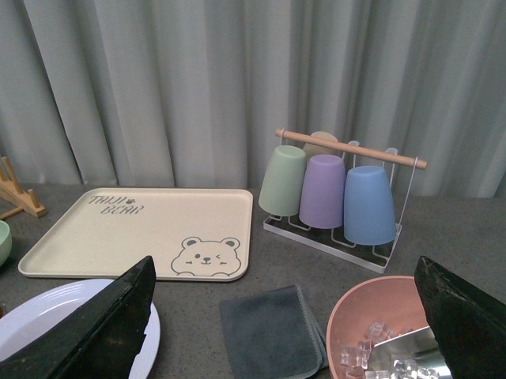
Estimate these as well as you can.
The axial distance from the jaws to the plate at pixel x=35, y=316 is 0.196 metres.
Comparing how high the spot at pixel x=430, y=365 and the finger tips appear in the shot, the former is lower.
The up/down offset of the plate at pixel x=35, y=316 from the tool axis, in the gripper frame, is 0.274 metres down.
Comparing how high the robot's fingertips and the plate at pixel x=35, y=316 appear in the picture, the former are higher.
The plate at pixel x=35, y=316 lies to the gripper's left.
